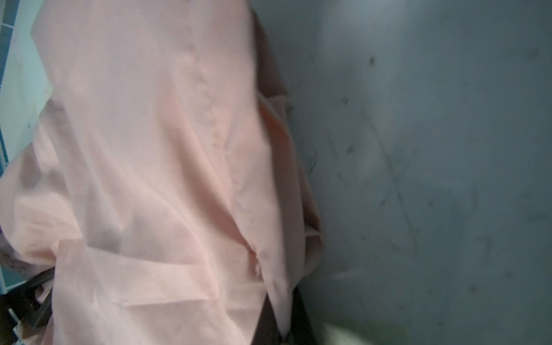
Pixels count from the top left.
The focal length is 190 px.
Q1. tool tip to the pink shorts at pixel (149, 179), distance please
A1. approx 7.8 centimetres

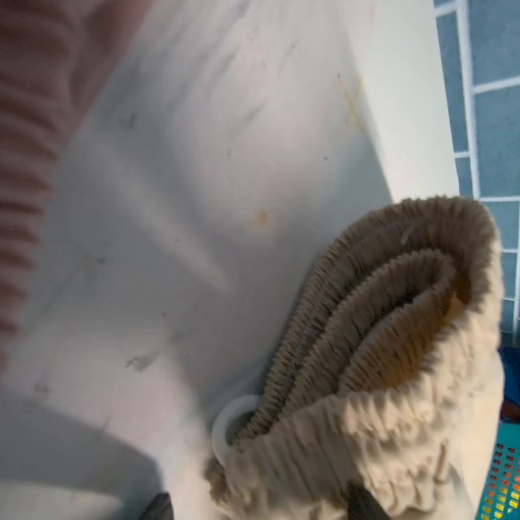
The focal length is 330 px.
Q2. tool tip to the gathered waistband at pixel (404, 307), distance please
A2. approx 7.1 centimetres

